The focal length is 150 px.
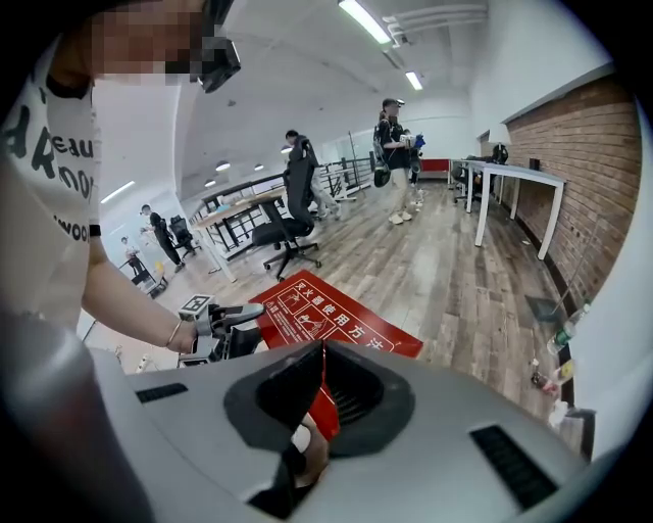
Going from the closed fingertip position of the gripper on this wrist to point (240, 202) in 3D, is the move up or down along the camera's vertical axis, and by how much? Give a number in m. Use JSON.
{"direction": "up", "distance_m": 0.777}

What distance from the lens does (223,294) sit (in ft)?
4.951

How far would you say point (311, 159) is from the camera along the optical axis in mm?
1206

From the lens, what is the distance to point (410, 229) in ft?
5.667

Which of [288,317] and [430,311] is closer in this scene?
[288,317]

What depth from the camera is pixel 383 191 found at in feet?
12.884

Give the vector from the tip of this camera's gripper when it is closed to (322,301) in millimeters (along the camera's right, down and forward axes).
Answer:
(2, 30, 234)

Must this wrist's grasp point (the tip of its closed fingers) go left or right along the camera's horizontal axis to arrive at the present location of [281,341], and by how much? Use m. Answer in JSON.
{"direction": "left", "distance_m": 0.081}

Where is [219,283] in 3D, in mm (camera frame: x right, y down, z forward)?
(-1342, 236, 1745)

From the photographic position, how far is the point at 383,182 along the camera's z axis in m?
1.974

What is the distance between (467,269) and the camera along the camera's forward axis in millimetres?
960

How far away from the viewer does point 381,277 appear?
1.170m

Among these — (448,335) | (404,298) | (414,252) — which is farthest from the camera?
(414,252)

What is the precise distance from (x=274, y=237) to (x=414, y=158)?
6.277 feet

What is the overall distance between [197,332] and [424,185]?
5.458m

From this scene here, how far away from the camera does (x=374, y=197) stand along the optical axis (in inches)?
137.33

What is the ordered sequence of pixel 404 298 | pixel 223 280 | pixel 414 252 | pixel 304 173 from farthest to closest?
pixel 223 280 > pixel 414 252 > pixel 304 173 > pixel 404 298

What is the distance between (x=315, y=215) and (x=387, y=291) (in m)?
2.407

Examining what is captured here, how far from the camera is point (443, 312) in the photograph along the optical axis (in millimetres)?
770

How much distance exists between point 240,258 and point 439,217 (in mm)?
3014

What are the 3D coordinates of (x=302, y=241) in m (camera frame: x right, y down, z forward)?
(-0.320, -0.331, 2.161)

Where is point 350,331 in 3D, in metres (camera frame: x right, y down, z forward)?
(0.046, 0.121, 0.267)

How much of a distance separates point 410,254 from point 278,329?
1356 mm

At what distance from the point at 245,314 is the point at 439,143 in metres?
6.191

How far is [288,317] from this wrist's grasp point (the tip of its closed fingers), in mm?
241

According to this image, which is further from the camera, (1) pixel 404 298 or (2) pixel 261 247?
(2) pixel 261 247
